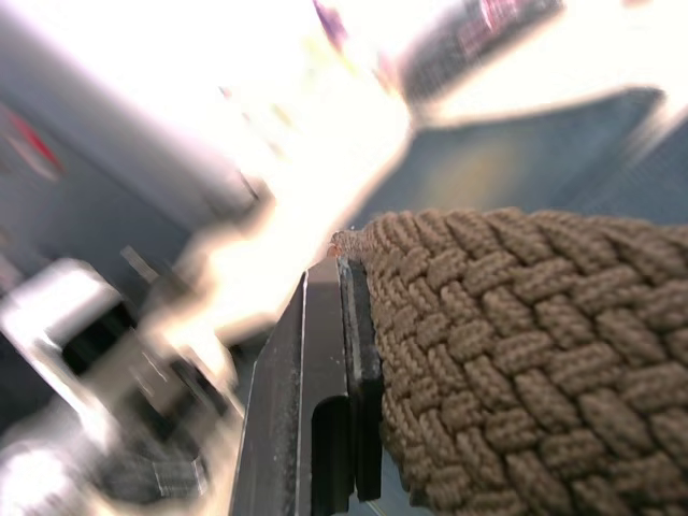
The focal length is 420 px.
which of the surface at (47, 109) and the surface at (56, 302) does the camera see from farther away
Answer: surface at (47, 109)
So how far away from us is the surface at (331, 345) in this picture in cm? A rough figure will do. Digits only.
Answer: 6
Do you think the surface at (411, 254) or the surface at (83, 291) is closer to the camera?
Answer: surface at (411, 254)
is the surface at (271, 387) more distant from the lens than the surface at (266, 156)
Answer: No.
